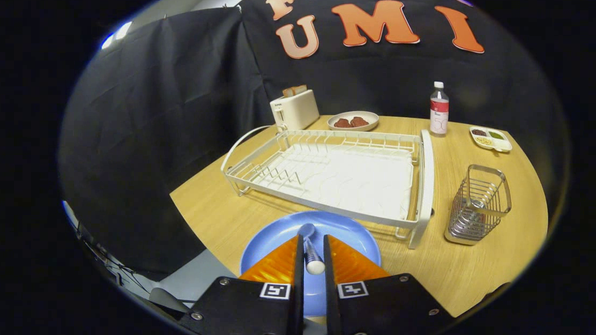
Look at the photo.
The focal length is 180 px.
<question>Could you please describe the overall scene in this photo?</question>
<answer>A white dish rack stands on a light wooden table, with a toaster, a plate of food, a bottle, a small divided dish and a metal wire basket around it. In front, a gripper with orange fingers reaches over a round blue dish. Dark curtains hang behind the table, with large orange letters on them.</answer>
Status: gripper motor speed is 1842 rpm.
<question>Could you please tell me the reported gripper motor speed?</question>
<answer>1842 rpm.</answer>
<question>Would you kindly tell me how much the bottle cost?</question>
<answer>Sorry, the photo can't tell me that.</answer>
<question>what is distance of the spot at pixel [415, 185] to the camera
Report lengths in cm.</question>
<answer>27.4</answer>
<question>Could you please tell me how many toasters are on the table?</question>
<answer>One toaster.</answer>
